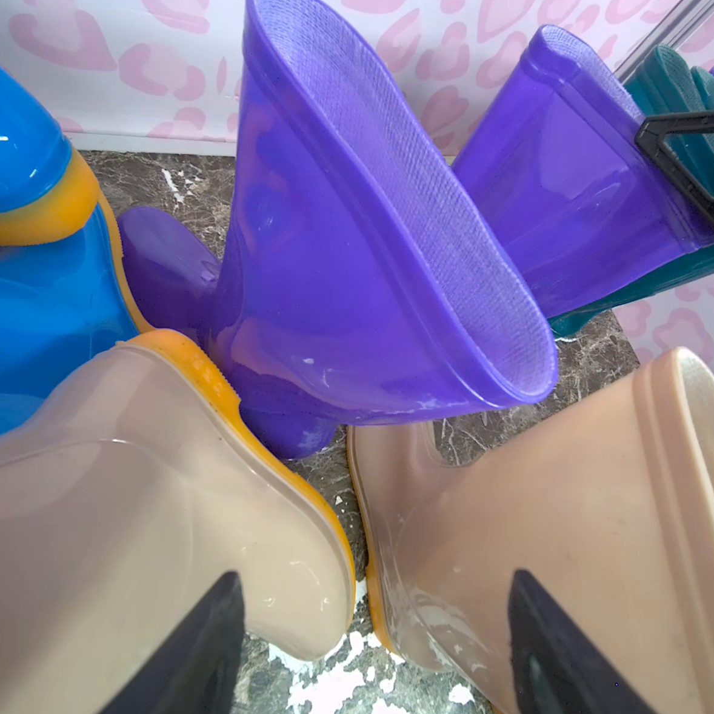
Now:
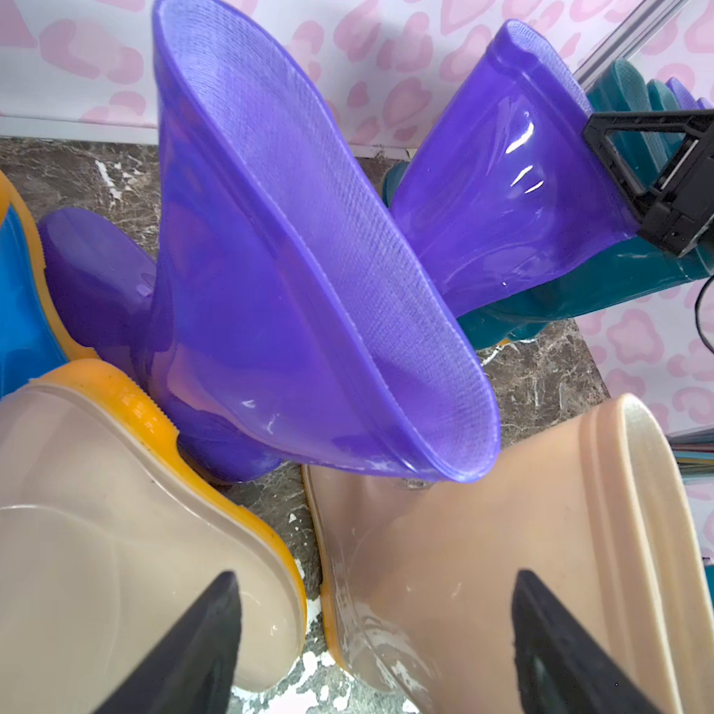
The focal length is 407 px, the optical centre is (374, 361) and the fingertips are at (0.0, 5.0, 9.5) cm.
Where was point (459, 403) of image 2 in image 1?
[514, 344]
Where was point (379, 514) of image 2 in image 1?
[424, 491]
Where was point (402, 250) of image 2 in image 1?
[460, 199]
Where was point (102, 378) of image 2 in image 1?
[177, 345]
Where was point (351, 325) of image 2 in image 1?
[417, 258]
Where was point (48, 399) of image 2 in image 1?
[134, 356]
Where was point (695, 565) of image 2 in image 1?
out of view
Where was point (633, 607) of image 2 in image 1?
[698, 546]
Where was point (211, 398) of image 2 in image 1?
[273, 360]
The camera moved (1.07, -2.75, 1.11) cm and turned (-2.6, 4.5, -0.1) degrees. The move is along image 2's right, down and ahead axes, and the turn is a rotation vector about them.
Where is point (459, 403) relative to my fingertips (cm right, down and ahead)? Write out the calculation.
In image 1: (514, 344)
Lens distortion: small
With the camera's turn undone = (514, 344) rotated by (2.6, -4.5, 0.1) degrees = (480, 326)
Disparity in y = 326 − 403 = -77 px
Pixels from centre = 326 − 361 = -35 px
Depth = (focal length × move down − pixels from centre × move ahead) ÷ disparity = (407 × (-2.75) − (-35) × 1.11) ÷ (-77) = (-1119.25 − (-38.85)) ÷ (-77) = -1080.4 ÷ (-77) = 14.0 cm
Right of the camera = (x − centre x) × depth ÷ focal length = (459 − 374) × 14.0 ÷ 407 = 2.9 cm
Down from the camera = (y − centre y) × depth ÷ focal length = (403 − 361) × 14.0 ÷ 407 = 1.4 cm
Offset = (right, down, depth) − fingertips = (2.9, 1.4, 14.0) − (0.0, 5.0, 9.5) = (2.9, -3.6, 4.5) cm
Between the fingers? no
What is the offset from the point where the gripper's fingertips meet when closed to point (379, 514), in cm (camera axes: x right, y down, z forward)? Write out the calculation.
In image 1: (424, 491)
Lens distortion: small
With the camera's turn undone = (424, 491) rotated by (2.6, -4.5, 0.1) degrees = (391, 470)
Disparity in y = 470 − 514 = -44 px
Pixels from centre = 470 − 361 = 109 px
Depth = (focal length × move down − pixels from centre × move ahead) ÷ disparity = (407 × (-2.75) − 109 × 1.11) ÷ (-44) = (-1119.25 − 120.99) ÷ (-44) = -1240.24 ÷ (-44) = 28.2 cm
Right of the camera ≈ 0.4 cm
Down from the camera ≈ 9.9 cm
Offset = (right, down, depth) − fingertips = (0.4, 9.9, 28.2) − (0.0, 5.0, 9.5) = (0.4, 4.9, 18.7) cm
Between the fingers? no
